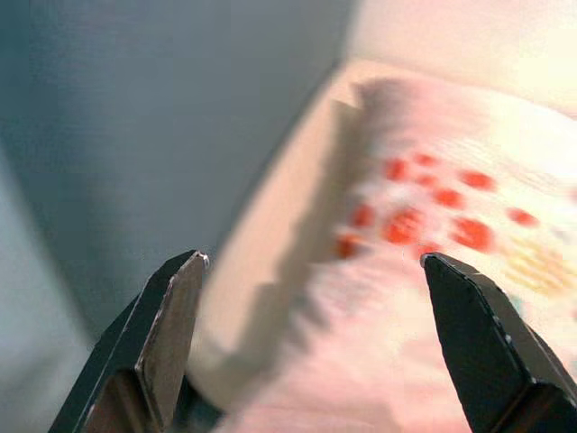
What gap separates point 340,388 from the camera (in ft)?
0.801

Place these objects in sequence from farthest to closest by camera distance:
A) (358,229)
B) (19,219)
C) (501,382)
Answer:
(358,229) > (19,219) > (501,382)

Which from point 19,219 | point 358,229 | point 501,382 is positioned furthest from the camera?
point 358,229

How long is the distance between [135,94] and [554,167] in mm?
418

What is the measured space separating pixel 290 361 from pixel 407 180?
0.216 m

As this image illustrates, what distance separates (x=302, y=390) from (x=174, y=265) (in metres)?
0.189

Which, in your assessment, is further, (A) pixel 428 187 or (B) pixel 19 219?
(A) pixel 428 187

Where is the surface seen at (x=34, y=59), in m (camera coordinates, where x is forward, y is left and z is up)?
(0.168, 0.118, 0.072)

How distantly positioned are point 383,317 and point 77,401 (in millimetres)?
230

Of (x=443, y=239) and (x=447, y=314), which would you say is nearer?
(x=447, y=314)

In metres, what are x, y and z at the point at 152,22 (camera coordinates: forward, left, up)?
(0.215, 0.082, 0.114)

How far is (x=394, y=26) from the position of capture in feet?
2.781

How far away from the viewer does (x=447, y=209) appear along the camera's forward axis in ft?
1.087

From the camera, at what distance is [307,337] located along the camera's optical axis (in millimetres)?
262

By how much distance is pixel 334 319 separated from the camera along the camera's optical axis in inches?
10.49

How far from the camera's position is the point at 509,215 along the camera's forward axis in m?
0.326

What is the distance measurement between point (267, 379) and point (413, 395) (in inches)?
3.87

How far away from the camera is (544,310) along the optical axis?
0.871 feet

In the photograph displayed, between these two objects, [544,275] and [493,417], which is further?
[544,275]

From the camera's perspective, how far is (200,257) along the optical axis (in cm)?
10.9

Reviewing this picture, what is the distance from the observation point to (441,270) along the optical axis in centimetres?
10.2

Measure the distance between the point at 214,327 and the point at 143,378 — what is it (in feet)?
1.076

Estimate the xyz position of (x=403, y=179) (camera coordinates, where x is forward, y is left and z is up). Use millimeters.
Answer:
(375, -114, 36)
